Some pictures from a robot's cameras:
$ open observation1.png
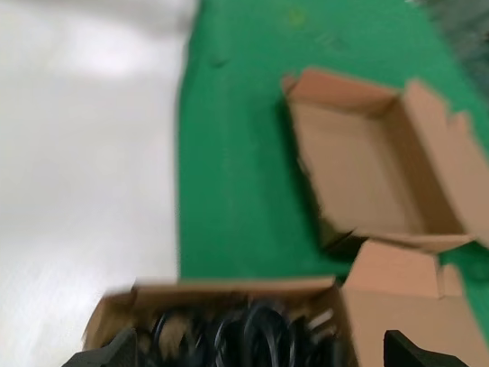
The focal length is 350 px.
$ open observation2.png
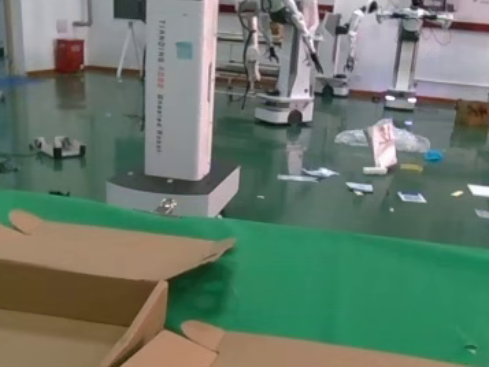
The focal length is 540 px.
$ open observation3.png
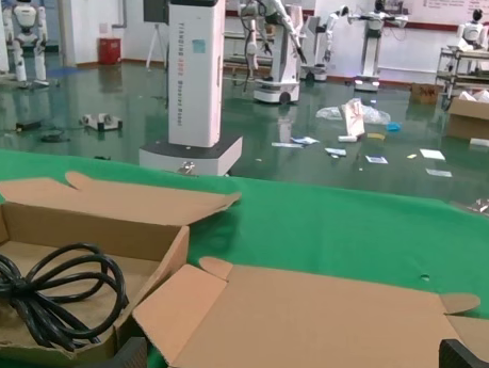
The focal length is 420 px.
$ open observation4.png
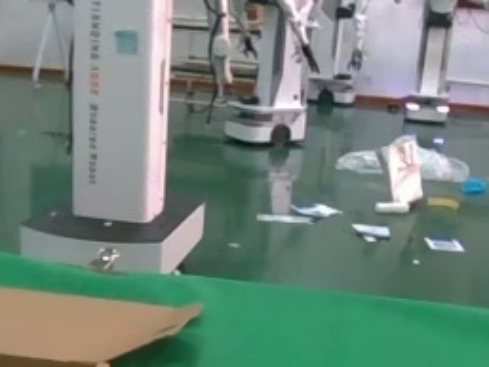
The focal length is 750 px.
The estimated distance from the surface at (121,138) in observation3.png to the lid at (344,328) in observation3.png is 3.639m.
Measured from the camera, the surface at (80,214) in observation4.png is 2.662m away.
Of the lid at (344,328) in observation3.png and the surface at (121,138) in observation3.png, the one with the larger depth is the surface at (121,138) in observation3.png.
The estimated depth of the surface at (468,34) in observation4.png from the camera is 6.710m.
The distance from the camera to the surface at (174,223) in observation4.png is 2.736m.
